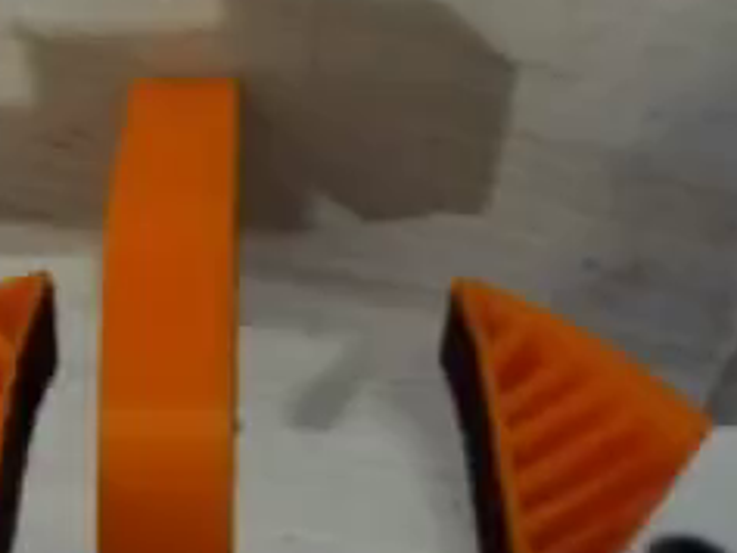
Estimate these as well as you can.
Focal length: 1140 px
The actual distance between pixel x=732, y=138 and pixel x=446, y=464 is close to 10.0 cm.
Of pixel x=157, y=197 and pixel x=45, y=141, the one with the larger depth is pixel x=45, y=141.
From the camera, pixel x=446, y=464 is more distant than pixel x=604, y=138 by 5.0 cm.
Pixel x=732, y=138 lies at roughly 22.8 cm from the camera.
